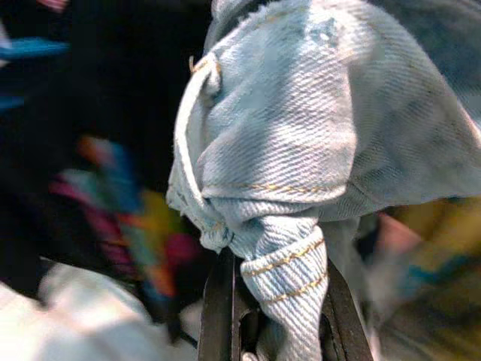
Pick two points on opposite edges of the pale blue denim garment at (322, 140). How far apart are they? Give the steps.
Physical span ≈ 6.6 cm
Opposite edges: (200, 231), (431, 61)
Apparent span = sqrt((431 - 200)^2 + (231 - 61)^2) = 287 px
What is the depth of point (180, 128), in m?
0.074
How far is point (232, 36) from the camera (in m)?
0.071
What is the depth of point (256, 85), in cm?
6.6
